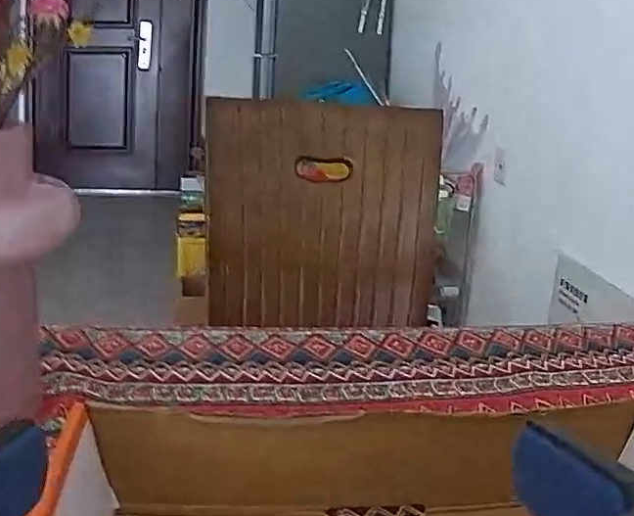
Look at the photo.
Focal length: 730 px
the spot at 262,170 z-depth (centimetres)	118
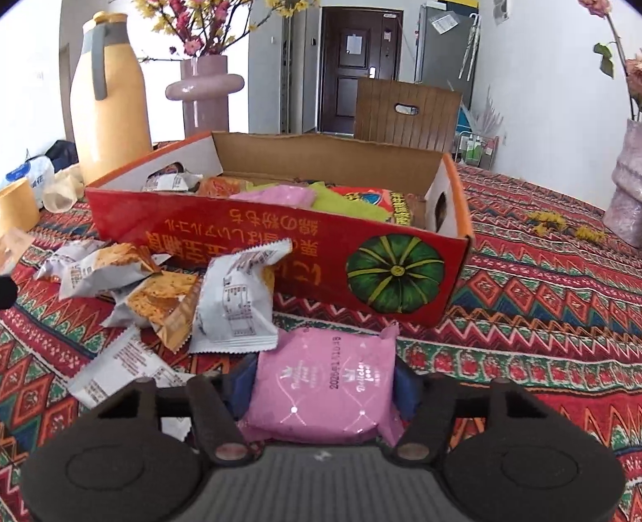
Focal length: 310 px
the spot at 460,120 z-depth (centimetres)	197
